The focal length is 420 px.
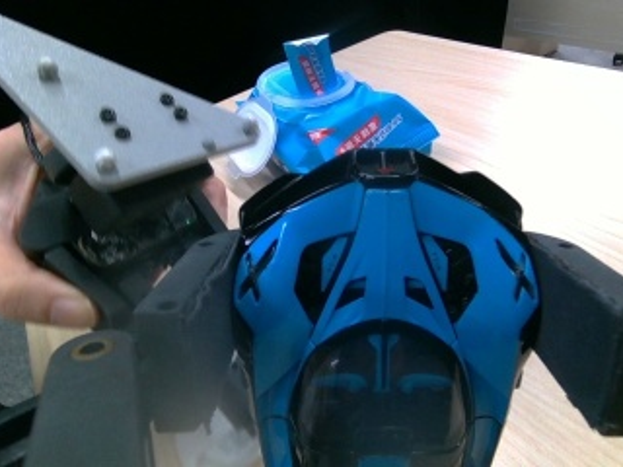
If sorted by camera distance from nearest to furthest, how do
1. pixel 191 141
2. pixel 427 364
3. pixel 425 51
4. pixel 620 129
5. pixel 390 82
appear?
pixel 427 364 < pixel 191 141 < pixel 620 129 < pixel 390 82 < pixel 425 51

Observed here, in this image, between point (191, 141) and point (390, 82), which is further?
point (390, 82)

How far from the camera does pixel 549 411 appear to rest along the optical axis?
197 mm

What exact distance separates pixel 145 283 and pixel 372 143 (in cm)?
22.2

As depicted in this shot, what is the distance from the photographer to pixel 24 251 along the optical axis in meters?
0.158

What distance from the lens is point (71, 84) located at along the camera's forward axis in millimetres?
130

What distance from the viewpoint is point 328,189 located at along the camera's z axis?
0.252 feet

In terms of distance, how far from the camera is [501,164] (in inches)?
13.90

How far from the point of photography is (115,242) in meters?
0.164

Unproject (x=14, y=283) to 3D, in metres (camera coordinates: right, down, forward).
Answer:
(-0.100, 0.017, 0.150)

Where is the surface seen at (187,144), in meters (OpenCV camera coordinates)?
(-0.040, -0.029, 0.139)

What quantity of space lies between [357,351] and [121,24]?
841mm

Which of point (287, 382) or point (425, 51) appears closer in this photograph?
point (287, 382)

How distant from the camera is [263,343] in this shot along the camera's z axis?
0.077 m

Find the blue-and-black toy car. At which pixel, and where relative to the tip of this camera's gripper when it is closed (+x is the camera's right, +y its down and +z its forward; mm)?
(382, 322), offset (-5, 9, -39)

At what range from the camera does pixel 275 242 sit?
2.98 inches

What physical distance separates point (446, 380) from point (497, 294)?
1.8 cm

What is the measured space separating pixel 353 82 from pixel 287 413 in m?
0.339
